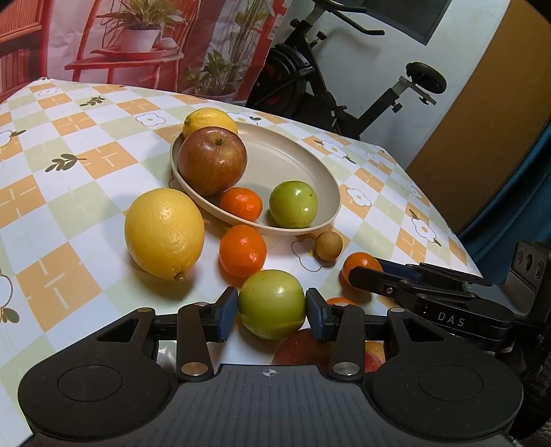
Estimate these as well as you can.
**Question:** Can you tell whether the small brown fruit seen at (329, 245) is broader than 5.6 cm?
**Answer:** No

**Question:** Wider than 3 cm? I mean the green apple seen at (293, 204).
**Answer:** Yes

**Question:** Does the checked table seen at (62, 193) or the large lemon seen at (164, 233) sit farther from the camera?
**Answer:** Looks like the checked table.

**Question:** Would a 7 cm slot accommodate the small tangerine seen at (241, 204) widthwise?
**Answer:** Yes

**Question:** Which is nearer to us in this shot, the beige plate seen at (324, 179) or the small tangerine seen at (241, 204)?
**Answer:** Looks like the small tangerine.

